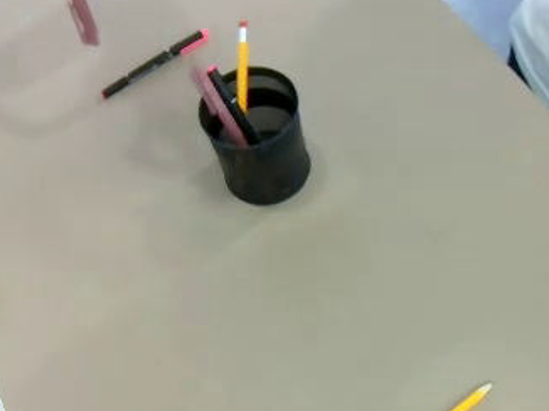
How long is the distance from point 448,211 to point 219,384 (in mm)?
253

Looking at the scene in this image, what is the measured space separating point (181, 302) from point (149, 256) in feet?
0.186

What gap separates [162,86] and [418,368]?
39.5 cm

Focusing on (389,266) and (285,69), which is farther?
(285,69)

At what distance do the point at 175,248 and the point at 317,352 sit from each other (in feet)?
0.538

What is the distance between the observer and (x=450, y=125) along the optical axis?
1.890ft

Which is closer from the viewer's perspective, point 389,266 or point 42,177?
point 389,266

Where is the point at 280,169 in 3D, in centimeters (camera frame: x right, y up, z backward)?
(0.5, 3.1, -52.3)

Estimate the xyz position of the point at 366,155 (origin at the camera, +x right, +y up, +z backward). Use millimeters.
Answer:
(86, 48, -573)

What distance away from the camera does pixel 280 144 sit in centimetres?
49.2

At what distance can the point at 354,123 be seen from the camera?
23.35 inches

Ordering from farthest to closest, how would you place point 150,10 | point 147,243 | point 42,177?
point 150,10, point 42,177, point 147,243

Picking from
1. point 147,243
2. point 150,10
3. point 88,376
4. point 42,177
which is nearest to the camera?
point 88,376

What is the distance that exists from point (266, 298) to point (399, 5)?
1.203 ft

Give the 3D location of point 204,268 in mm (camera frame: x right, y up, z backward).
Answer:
(-63, -55, -545)

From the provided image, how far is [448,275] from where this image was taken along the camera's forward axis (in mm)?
506

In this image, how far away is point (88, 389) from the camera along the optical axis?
50.9cm

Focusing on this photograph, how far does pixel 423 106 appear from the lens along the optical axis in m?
0.591

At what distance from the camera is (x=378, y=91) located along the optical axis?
0.607m

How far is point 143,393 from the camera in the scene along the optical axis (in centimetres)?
50.0

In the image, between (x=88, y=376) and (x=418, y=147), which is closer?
(x=88, y=376)

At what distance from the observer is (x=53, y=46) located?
0.716 metres

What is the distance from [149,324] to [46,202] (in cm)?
18.3
